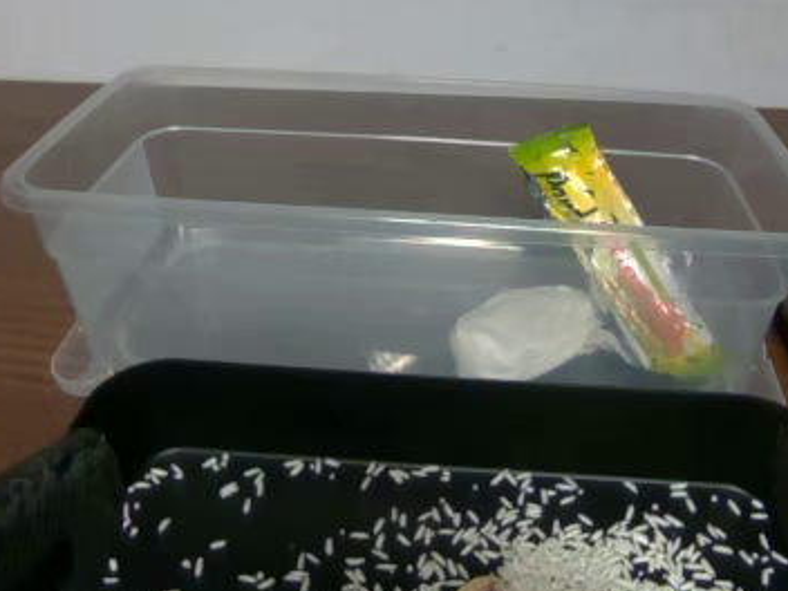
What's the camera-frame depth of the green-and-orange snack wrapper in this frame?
34.2cm
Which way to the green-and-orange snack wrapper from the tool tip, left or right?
Right
